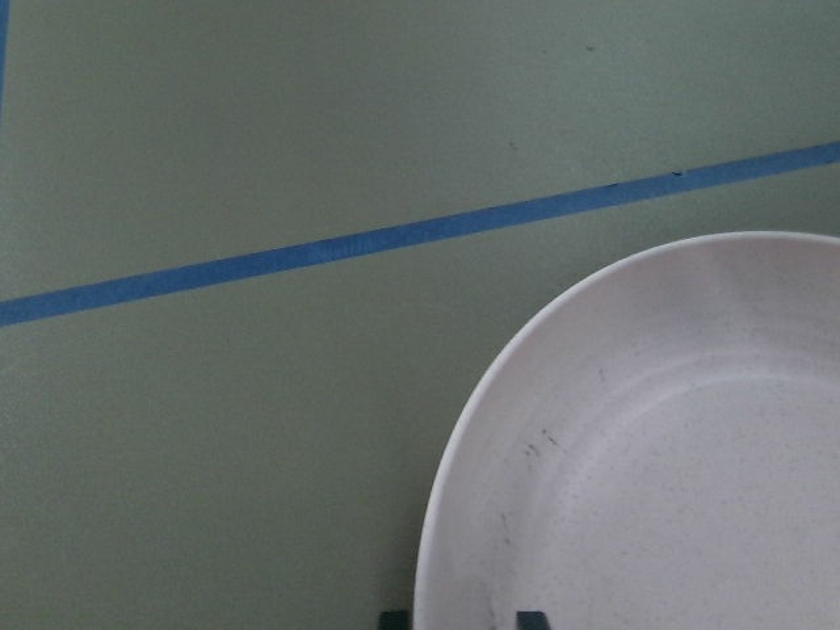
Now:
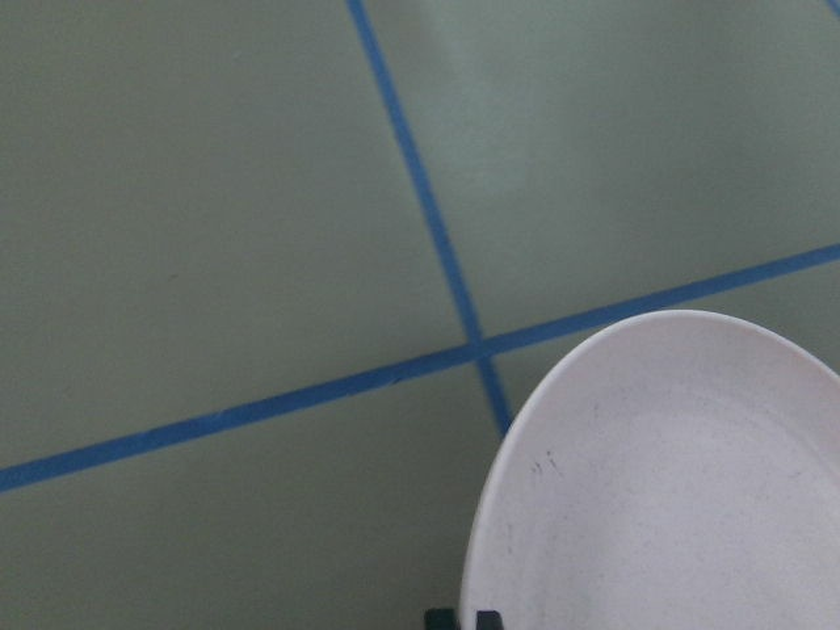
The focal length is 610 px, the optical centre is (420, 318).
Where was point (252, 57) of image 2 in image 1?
out of view
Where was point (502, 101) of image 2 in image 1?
out of view
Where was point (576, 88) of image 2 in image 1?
out of view
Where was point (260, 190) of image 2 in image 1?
out of view
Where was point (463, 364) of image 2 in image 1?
out of view
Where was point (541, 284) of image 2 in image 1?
out of view
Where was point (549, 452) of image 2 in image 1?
moved
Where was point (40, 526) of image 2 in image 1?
[467, 293]
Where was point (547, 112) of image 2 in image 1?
out of view
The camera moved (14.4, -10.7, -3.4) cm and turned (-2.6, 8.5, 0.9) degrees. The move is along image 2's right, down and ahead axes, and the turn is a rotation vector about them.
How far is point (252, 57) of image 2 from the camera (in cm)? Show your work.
Same point in image 1: out of view, so can't triangulate
Depth by eye: about 37.4 cm
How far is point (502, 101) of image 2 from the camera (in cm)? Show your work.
Same point in image 1: out of view, so can't triangulate
Depth by eye: about 39.2 cm
